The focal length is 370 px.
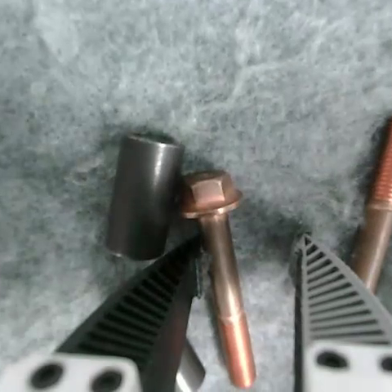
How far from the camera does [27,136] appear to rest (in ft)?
0.366

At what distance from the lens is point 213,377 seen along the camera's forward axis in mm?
126

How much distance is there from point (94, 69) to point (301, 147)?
0.065 meters

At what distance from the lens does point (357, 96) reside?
4.26 inches

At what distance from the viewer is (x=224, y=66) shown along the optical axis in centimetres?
10.7

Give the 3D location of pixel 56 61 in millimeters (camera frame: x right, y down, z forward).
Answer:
(-39, -38, 108)

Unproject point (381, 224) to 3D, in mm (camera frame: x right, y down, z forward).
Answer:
(56, 9, 108)

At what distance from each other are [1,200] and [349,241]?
0.356ft

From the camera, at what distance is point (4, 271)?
4.70 inches

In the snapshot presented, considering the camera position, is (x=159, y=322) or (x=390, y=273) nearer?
(x=159, y=322)

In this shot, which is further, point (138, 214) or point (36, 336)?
point (36, 336)

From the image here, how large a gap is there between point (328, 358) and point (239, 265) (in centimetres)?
5.2

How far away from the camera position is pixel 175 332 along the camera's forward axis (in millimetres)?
99

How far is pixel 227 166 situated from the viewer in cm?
11.3

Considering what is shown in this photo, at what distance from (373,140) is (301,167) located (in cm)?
2.3

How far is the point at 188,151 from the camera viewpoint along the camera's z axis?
11.2 cm

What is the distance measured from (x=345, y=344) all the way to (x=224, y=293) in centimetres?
4.9

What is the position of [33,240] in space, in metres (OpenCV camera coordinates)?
(-0.050, 0.014, 0.117)

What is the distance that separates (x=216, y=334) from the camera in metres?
0.123

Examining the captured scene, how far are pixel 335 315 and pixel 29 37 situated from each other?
10.8 centimetres
